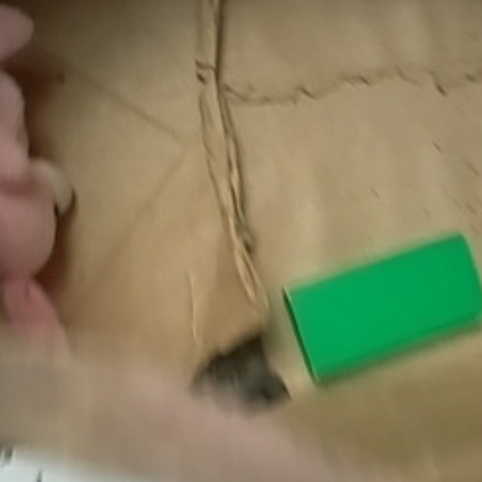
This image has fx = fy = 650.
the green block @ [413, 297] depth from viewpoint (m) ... 0.21
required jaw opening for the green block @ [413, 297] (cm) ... 3
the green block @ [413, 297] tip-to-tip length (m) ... 0.06
